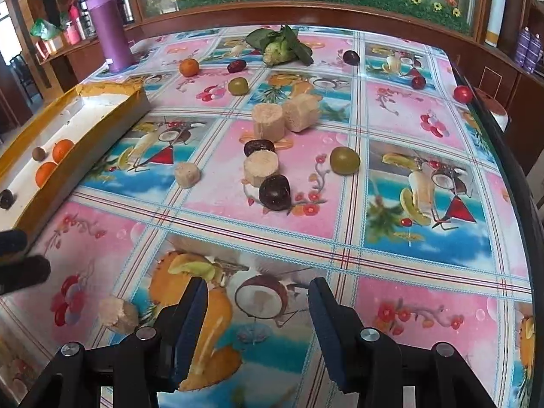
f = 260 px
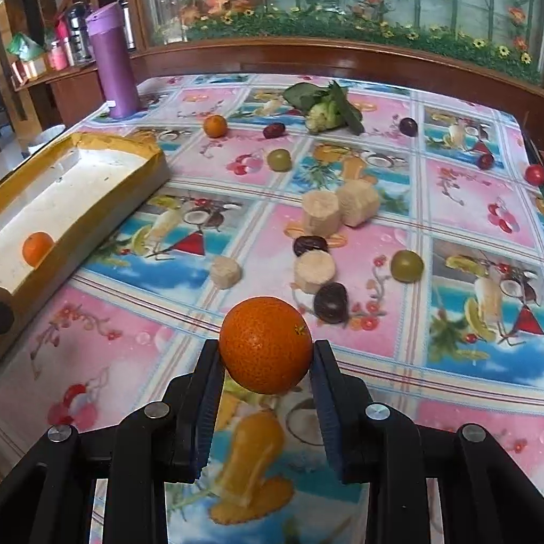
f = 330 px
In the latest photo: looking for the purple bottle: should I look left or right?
left

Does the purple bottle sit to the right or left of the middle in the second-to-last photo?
left

